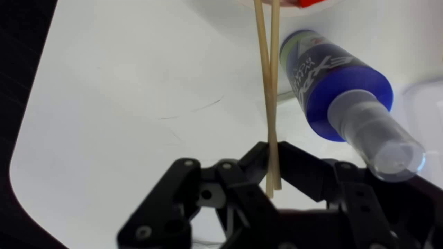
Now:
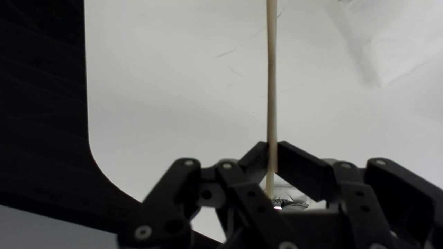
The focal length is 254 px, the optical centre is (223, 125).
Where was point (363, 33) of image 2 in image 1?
[281, 133]
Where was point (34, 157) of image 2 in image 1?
out of view
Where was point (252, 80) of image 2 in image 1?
[188, 146]
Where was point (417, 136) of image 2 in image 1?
hidden
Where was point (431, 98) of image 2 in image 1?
hidden
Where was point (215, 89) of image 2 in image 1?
[153, 146]
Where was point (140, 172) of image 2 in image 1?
[59, 206]
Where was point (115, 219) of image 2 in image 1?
[20, 238]
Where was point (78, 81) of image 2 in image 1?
[23, 81]
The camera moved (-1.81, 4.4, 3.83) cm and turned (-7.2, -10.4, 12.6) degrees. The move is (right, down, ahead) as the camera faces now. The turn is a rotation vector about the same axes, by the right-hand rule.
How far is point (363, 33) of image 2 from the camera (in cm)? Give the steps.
In image 1: (281, 133)
Lens distortion: small
With the camera's turn undone = (281, 133) rotated by (7.2, 10.4, -12.6) degrees = (329, 82)
Parallax in y = 82 - 33 = 49 px
Pixels from centre = 82 - 125 = -43 px
Depth = (focal length · move down - pixels from centre · move ahead) / parallax = (254 · 4.4 - (-43) · 3.83) / 49 = (1117.6 - (-164.69)) / 49 = 1282.29 / 49 = 26.2 cm
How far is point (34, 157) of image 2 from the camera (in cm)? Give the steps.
In image 1: out of view, so can't triangulate
Depth by eye ≈ 161.1 cm
